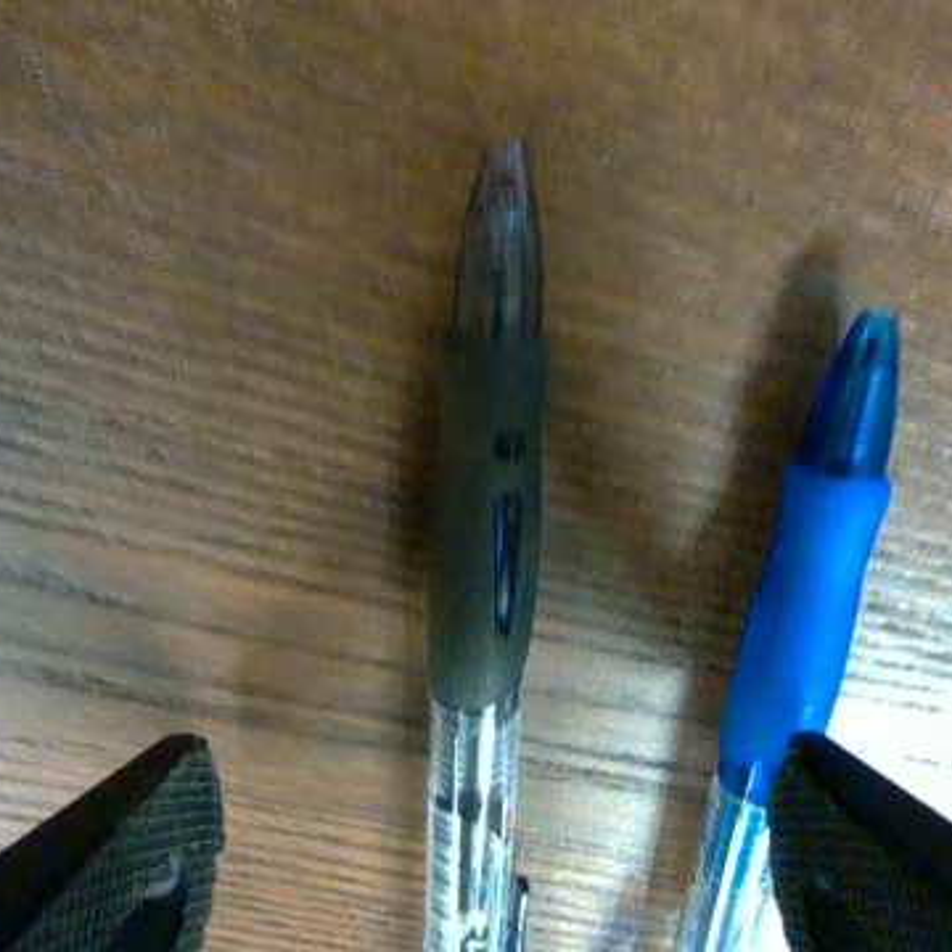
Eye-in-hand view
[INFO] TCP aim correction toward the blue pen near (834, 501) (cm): right 3.5, then up 3.1
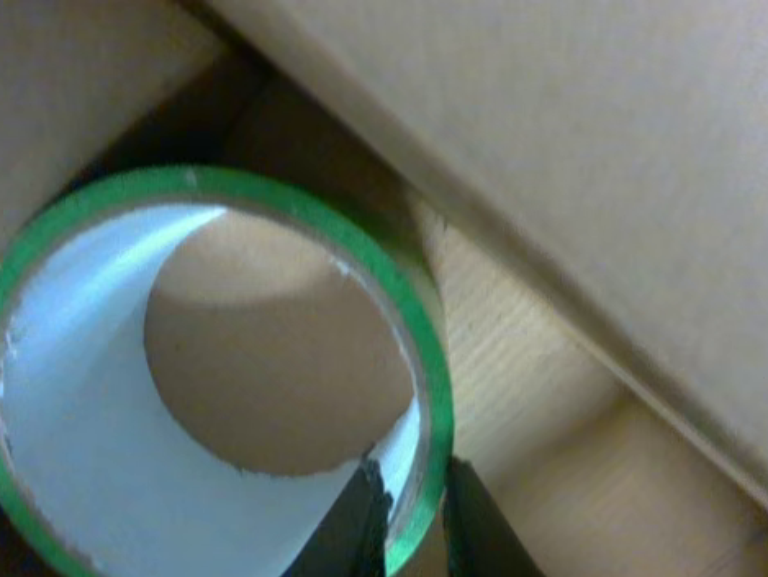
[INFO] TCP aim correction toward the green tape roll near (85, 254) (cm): left 6.3, then up 3.6
